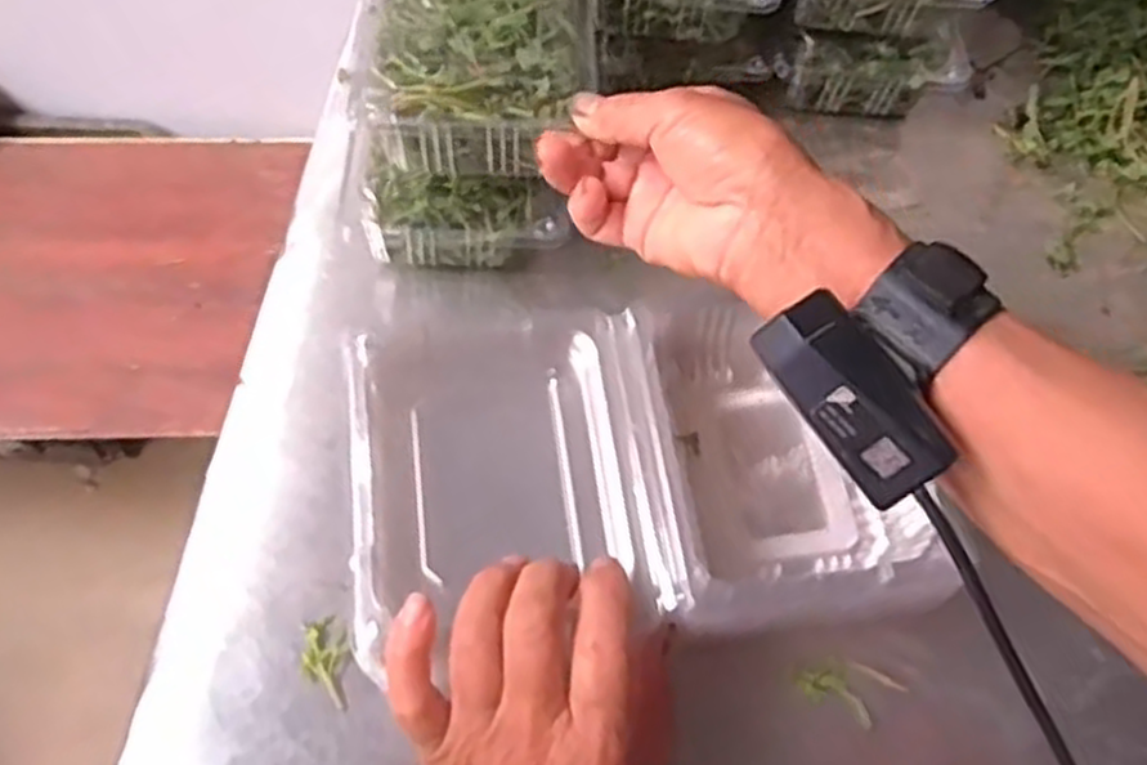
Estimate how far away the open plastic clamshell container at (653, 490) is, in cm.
41.9
